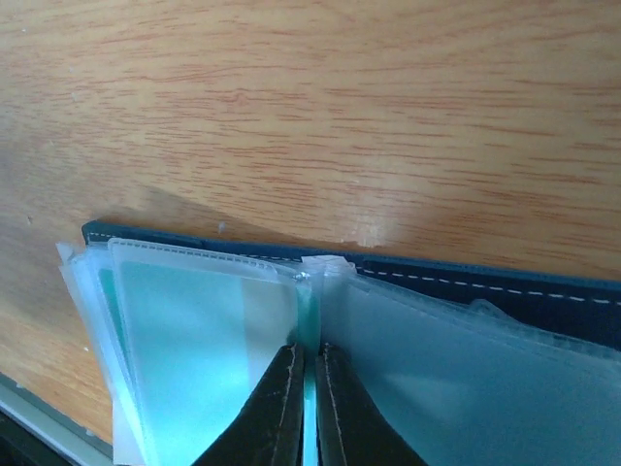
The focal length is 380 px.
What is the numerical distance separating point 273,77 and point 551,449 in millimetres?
87

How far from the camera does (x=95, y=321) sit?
12.2 centimetres

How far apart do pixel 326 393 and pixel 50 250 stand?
0.14m

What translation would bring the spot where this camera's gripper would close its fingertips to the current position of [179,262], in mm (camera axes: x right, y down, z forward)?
(-33, -26, 2)

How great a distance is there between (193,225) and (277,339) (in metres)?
0.04

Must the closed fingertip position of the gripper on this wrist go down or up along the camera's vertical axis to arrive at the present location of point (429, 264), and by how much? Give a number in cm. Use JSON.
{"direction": "up", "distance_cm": 2.7}

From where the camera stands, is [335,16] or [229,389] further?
[229,389]

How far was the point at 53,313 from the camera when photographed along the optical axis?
0.572 feet

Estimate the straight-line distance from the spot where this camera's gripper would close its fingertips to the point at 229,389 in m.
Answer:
0.03

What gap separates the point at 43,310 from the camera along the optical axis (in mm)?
178

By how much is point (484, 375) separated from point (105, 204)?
117 mm

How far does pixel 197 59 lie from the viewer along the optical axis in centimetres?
8.5

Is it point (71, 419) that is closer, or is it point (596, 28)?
point (596, 28)

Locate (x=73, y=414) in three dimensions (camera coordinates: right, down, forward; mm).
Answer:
(-130, 102, 210)

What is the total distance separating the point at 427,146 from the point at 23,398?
303 millimetres

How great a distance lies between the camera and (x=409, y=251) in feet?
0.25

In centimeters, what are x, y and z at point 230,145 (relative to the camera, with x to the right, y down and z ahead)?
(-1.8, -2.0, 8.9)

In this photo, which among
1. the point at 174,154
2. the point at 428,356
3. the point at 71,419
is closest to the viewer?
the point at 428,356

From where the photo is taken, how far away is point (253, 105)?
0.269 ft

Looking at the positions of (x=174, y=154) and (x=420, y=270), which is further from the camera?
(x=174, y=154)

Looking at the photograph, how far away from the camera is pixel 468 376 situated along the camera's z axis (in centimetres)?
7.1

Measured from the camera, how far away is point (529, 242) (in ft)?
0.21

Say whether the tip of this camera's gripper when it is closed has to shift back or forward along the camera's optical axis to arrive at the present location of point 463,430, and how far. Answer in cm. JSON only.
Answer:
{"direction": "back", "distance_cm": 2.0}

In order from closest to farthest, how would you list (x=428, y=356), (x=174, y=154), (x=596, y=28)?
(x=596, y=28), (x=428, y=356), (x=174, y=154)

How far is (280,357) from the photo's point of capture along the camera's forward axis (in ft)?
0.27

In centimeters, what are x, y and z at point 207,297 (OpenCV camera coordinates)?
(-2.6, 1.7, 9.7)
